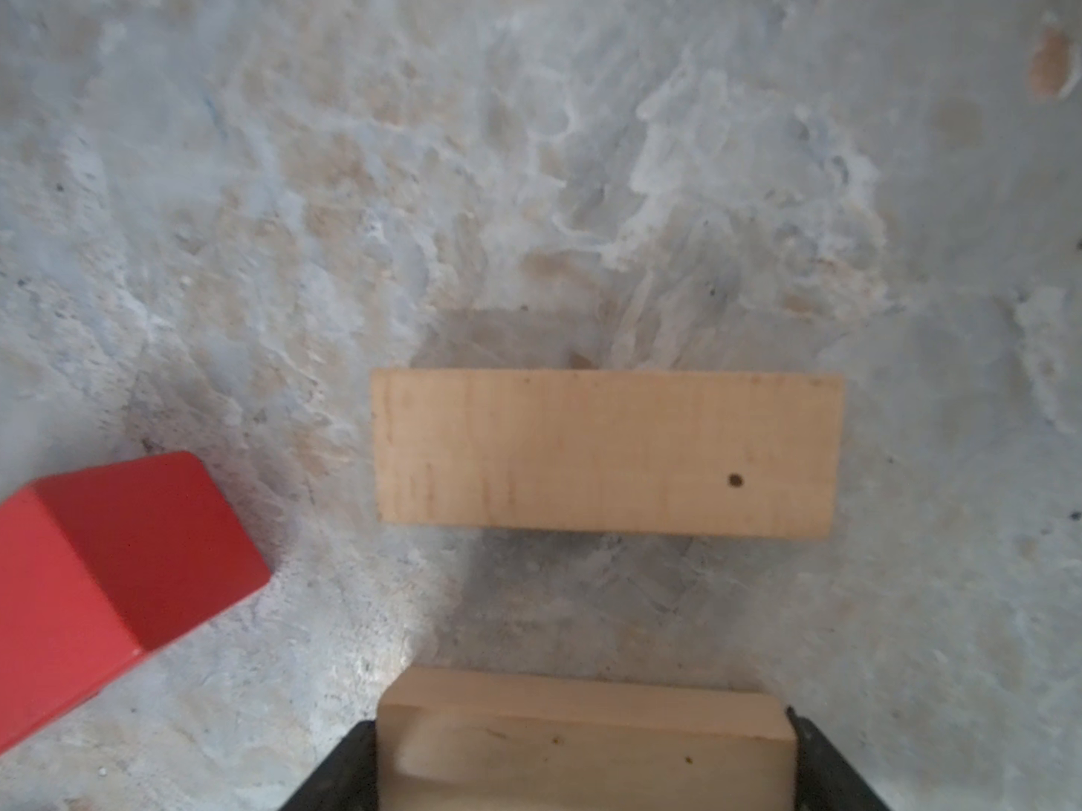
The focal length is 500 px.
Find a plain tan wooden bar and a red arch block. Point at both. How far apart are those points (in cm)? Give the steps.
Plain tan wooden bar: pixel (663, 452), depth ≈ 8.0 cm
Red arch block: pixel (114, 554), depth ≈ 7.9 cm
Offset in the image plane ≈ 8.8 cm
Depth offset = 8.0 - 7.9 = 0.1 cm
Distance = √(offset in the image plane² + depth offset²) = √(8.8² + 0.1²) = 8.8 cm
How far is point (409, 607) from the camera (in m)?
0.103
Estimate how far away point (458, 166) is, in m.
0.089
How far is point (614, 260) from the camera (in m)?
0.089
